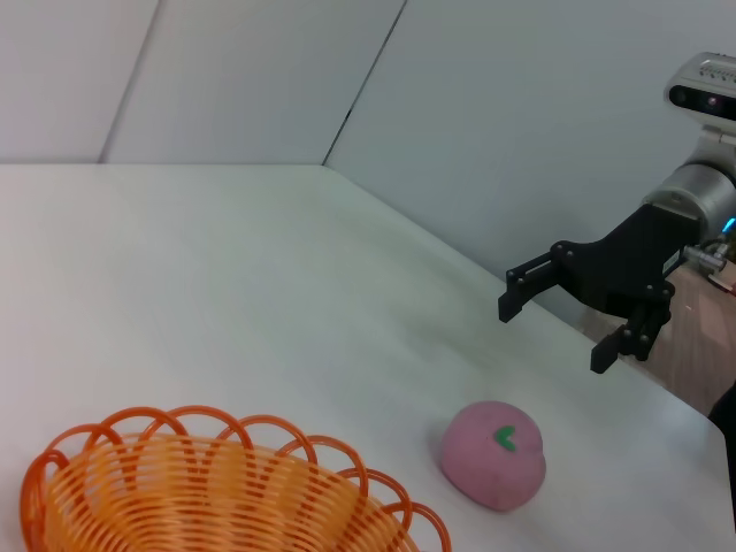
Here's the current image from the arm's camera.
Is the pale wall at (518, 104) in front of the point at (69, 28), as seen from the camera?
nope
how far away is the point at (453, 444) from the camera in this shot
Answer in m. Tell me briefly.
The point at (453, 444) has a depth from the camera of 0.405 m.
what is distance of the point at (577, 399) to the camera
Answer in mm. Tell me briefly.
The point at (577, 399) lies at roughly 619 mm from the camera.
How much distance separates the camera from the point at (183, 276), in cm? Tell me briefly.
Along the camera's viewing axis, the point at (183, 276) is 46.6 cm out.
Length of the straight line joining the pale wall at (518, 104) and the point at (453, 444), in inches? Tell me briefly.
The distance of the pale wall at (518, 104) from the point at (453, 444) is about 19.4 in.
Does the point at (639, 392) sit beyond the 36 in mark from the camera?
nope
